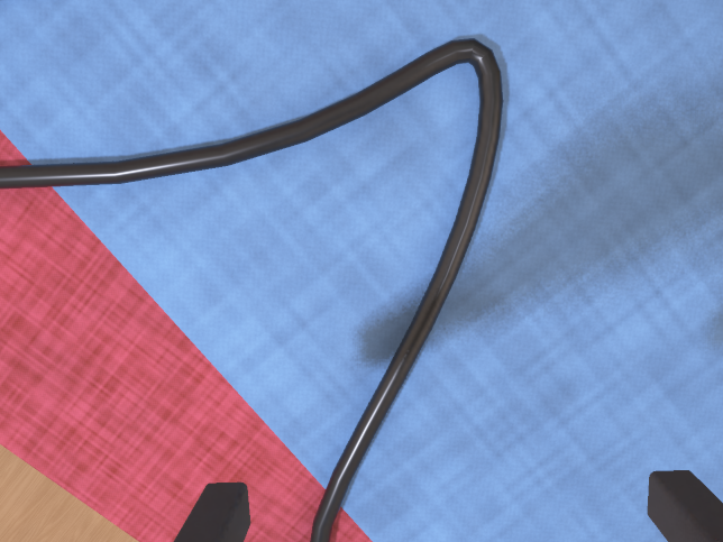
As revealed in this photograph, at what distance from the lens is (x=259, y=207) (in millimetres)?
168

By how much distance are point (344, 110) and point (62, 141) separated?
0.269ft

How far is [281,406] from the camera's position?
0.177m

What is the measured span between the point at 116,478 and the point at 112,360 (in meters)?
0.039

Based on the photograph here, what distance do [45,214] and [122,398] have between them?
6.0 cm

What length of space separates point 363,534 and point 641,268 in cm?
12.2

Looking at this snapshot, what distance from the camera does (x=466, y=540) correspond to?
0.600ft

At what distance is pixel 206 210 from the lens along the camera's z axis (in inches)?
6.63

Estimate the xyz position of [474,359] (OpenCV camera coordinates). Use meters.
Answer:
(0.035, 0.027, 0.174)

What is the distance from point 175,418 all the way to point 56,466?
1.64 inches

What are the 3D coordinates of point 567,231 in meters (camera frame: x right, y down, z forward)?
(0.061, -0.012, 0.168)

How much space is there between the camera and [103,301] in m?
0.173

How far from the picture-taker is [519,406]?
0.577 ft

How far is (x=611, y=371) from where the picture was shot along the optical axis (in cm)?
17.4

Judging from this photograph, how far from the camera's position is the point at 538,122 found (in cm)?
16.3

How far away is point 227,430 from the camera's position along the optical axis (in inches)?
7.04

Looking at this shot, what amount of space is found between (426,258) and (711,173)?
0.287ft

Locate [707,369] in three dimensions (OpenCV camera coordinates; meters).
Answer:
(0.108, 0.031, 0.173)
